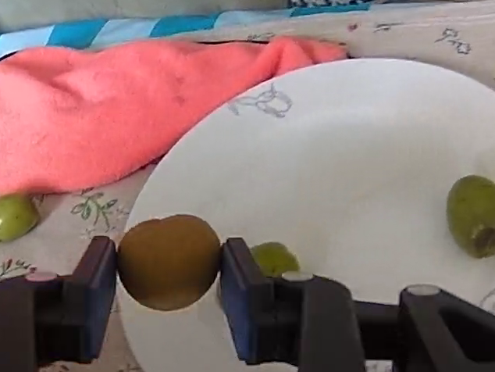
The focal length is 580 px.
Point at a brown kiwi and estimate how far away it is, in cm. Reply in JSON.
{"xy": [168, 259], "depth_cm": 13.2}
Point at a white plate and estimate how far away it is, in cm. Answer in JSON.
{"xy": [360, 136], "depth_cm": 28.1}
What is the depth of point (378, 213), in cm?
24.8
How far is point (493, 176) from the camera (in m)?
0.229
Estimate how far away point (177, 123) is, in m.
0.327
